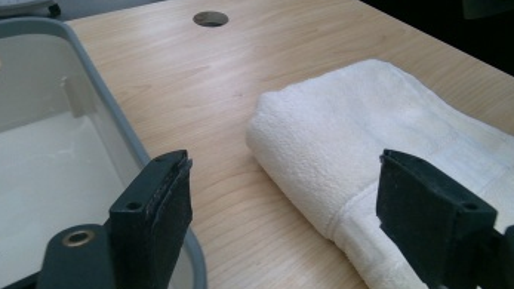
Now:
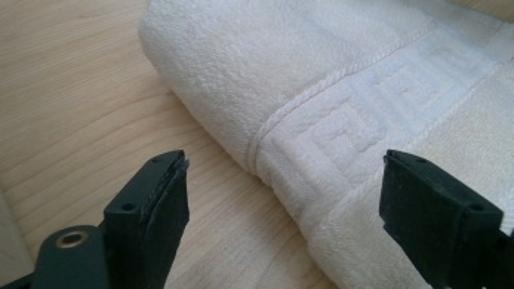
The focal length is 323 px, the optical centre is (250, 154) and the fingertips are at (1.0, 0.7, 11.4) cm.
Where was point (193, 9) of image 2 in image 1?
[292, 122]
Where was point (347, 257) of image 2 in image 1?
out of view
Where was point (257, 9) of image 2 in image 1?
[335, 125]
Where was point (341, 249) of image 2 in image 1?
out of view
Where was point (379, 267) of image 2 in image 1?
out of view
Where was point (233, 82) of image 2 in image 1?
[322, 176]
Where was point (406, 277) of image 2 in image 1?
out of view
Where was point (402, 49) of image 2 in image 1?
[433, 154]
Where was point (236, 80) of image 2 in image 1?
[324, 175]
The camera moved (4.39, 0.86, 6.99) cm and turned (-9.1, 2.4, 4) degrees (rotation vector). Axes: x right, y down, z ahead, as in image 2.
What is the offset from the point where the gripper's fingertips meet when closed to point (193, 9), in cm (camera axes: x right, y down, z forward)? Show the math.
In image 1: (292, 122)
Lens distortion: small
Corrected for the turn = (292, 122) rotated by (9.1, -2.4, -4) degrees = (275, 67)
Shift in x = 275 - 193 = 82 px
Pixels from centre = 275 - 250 = 25 px
Depth = (focal length × move right - pixels from centre × move ahead) / shift = (323 × 4.39 - 25 × 6.99) / 82 = (1417.97 - 174.75) / 82 = 1243.22 / 82 = 15.2 cm
Right of the camera = (x - centre x) × depth / focal length = (193 - 250) × 15.2 / 323 = -2.7 cm
Down from the camera = (y - centre y) × depth / focal length = (9 - 154) × 15.2 / 323 = -6.8 cm
From the fingertips = (right, down, depth) - fingertips = (-2.7, -6.8, 15.2) - (1.0, 0.7, 11.4) = (-3.7, -7.5, 3.8) cm
Would closing now pinch that exact spot? no
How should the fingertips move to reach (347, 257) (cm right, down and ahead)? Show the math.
In image 1: out of view, so can't triangulate
Depth ≈ 11.7 cm
Right of the camera = (x - centre x) × depth / focal length = (347 - 250) × 11.7 / 323 = 3.5 cm
Down from the camera = (y - centre y) × depth / focal length = (257 - 154) × 11.7 / 323 = 3.7 cm
From the fingertips = (right, down, depth) - fingertips = (3.5, 3.7, 11.7) - (1.0, 0.7, 11.4) = (2.5, 3.0, 0.3) cm
Would closing now pinch that exact spot? no
